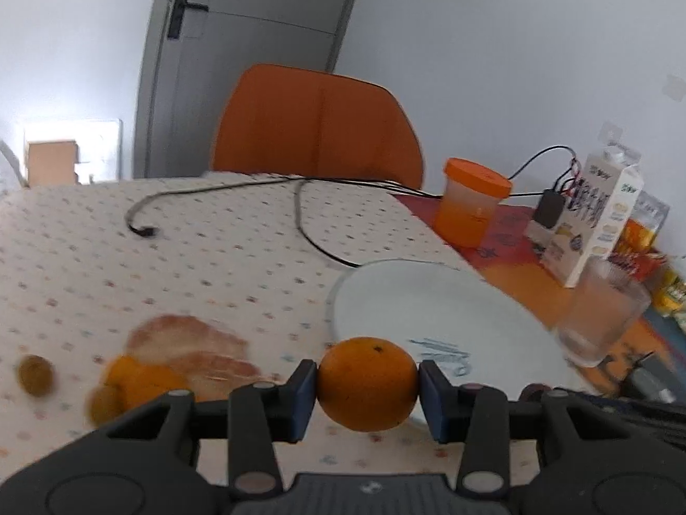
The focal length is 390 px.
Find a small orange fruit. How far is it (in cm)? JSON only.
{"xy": [367, 379], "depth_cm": 12.4}
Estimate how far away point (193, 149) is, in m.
1.532
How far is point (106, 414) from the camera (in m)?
0.169
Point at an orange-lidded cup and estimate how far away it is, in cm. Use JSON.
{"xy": [474, 190], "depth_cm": 50.1}
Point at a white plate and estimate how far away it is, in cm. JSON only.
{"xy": [445, 315], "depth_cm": 35.7}
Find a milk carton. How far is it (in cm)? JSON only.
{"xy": [590, 223], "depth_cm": 49.0}
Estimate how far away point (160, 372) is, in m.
0.193
